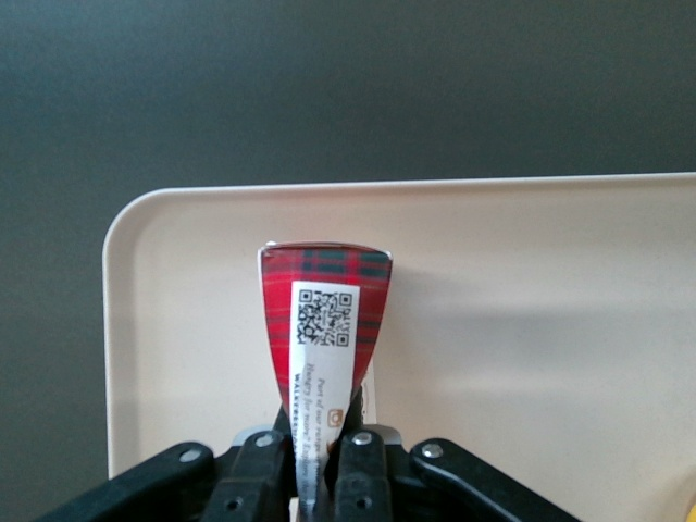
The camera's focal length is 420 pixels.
Locate the tray and estimate the distance from the camera (inches).
(522,327), 9.1 inches
